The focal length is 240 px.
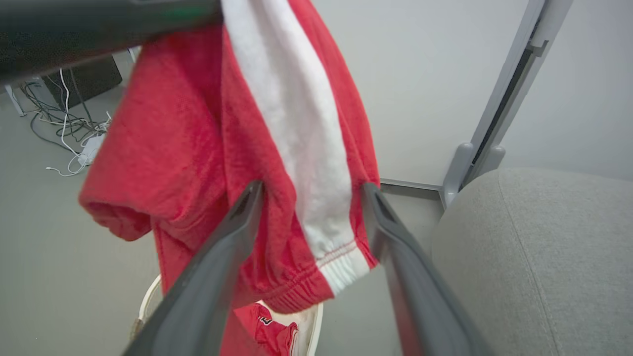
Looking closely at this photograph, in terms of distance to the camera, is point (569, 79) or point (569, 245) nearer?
point (569, 245)

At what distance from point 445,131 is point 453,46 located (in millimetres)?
211

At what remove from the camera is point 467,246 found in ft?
1.193

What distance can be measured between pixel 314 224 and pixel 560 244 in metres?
0.336

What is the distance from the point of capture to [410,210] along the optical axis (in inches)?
30.93

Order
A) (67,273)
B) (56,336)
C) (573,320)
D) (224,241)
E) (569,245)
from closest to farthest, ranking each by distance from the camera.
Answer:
(224,241) < (573,320) < (569,245) < (56,336) < (67,273)

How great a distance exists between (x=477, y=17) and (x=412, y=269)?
0.620m

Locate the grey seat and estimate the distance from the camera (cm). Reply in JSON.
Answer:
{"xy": [544, 247], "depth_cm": 27.0}

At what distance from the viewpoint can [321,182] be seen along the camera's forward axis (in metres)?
0.095

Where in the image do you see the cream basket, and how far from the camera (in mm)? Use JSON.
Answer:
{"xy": [149, 301], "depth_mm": 399}

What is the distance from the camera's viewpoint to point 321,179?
9.5cm

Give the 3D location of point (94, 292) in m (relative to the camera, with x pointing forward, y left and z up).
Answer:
(0.573, 0.544, -0.288)

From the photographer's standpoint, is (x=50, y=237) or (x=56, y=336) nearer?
(x=56, y=336)

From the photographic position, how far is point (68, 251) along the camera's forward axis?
0.662 metres

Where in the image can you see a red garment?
[198, 123]

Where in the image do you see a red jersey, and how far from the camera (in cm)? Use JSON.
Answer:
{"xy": [267, 329], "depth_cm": 45.6}

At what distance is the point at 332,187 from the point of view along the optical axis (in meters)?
0.096

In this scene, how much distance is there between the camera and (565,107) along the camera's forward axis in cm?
53.0

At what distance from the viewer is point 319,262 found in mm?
104

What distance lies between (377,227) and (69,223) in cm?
105.0

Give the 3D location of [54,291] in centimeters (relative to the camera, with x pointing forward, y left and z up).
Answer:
(57.2, 65.5, -29.1)
